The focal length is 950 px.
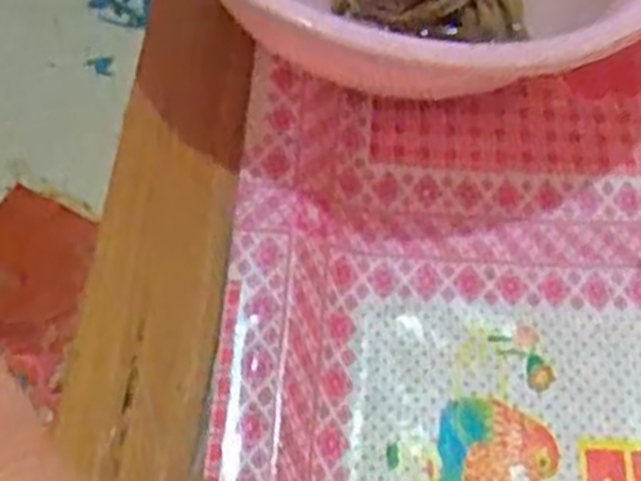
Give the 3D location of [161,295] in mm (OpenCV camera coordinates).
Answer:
(-81, 28, 498)

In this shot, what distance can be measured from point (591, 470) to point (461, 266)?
0.420 feet

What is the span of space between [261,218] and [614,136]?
8.63 inches

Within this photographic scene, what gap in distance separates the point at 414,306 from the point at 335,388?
0.064 meters

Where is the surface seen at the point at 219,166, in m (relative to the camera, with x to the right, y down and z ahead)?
(-0.056, -0.041, 0.534)

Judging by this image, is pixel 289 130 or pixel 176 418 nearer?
pixel 176 418

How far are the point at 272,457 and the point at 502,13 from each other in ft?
0.896

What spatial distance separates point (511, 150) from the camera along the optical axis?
563mm

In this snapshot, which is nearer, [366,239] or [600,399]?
[600,399]

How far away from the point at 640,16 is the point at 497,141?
0.115 meters

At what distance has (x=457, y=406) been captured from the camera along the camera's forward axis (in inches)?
18.98

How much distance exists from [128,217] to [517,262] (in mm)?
214

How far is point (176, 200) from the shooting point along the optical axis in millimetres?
523

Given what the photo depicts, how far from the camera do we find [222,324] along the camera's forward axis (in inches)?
19.19

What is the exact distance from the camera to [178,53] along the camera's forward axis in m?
0.557

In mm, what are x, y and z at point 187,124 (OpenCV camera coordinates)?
(-75, -66, 543)

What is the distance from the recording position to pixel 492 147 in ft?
1.848

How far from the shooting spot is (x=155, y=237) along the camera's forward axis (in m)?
0.514

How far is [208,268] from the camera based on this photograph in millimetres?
504

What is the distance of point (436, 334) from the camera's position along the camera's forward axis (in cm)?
50.5
